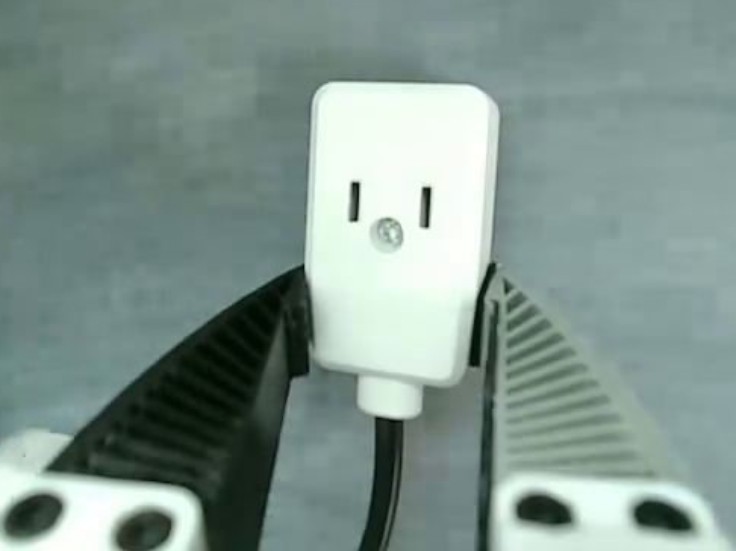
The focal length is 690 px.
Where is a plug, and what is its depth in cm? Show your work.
Position in the image: (402, 152)
Edge pixels: (390, 416), (407, 84)
Size in the image = sqrt((407 - 390)^2 + (416 - 84)^2) = 332 px
Real size: about 6.0 cm
Depth = focal length * real size / size in the image = 690 * 6.0 / 332 = 12.5 cm
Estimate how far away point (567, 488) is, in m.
0.077
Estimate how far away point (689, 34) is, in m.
0.115
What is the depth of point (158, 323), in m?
0.148
